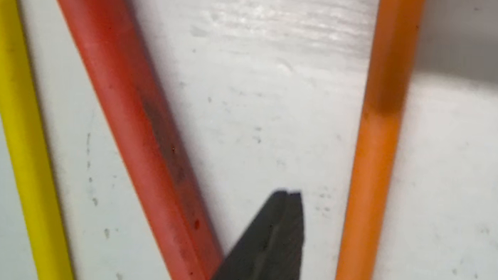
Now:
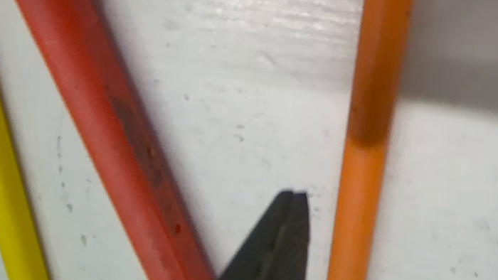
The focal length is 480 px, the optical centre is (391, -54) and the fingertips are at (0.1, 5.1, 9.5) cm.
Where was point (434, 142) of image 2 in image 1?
[440, 148]
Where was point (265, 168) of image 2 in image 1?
[280, 169]
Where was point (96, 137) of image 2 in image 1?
[126, 134]
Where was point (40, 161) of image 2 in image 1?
[70, 157]
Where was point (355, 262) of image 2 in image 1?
[363, 260]
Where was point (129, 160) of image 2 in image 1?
[155, 157]
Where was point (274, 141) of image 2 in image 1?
[289, 143]
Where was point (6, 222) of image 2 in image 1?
[37, 213]
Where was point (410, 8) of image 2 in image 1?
[419, 22]
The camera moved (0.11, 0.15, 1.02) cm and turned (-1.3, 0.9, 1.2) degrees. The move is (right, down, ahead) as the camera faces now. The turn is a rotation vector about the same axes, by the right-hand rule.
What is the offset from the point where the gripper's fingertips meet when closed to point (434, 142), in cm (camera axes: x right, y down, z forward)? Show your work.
Same point in image 1: (440, 148)
Lens distortion: small
Without the rotation = (440, 148) rotated by (1.3, -0.9, -1.2) degrees = (436, 134)
Disparity in y = 134 - 142 = -8 px, too small to triangulate
Depth ≈ 12.3 cm
Right of the camera ≈ 1.1 cm
Down from the camera ≈ 4.7 cm
Offset = (right, down, depth) - fingertips = (1.1, 4.7, 12.3) - (0.1, 5.1, 9.5) = (1.0, -0.4, 2.8) cm
Would closing now pinch that exact spot? no
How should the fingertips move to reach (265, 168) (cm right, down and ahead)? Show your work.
Same point in image 1: (280, 169)
Lens distortion: small
Without the rotation = (280, 169) rotated by (1.3, -0.9, -1.2) degrees = (278, 159)
Disparity in x = 278 - 265 = 13 px
Pixels from centre = 278 - 391 = -113 px
Depth = (focal length · move right - pixels from centre · move ahead) / disparity = (480 · 0.11 - (-113) · 1.02) / 13 = (52.8 - (-115.26)) / 13 = 168.06 / 13 = 12.9 cm
Right of the camera ≈ -3.4 cm
Down from the camera ≈ 5.6 cm
Offset = (right, down, depth) - fingertips = (-3.4, 5.6, 12.9) - (0.1, 5.1, 9.5) = (-3.5, 0.5, 3.4) cm
Would closing now pinch that exact spot? no
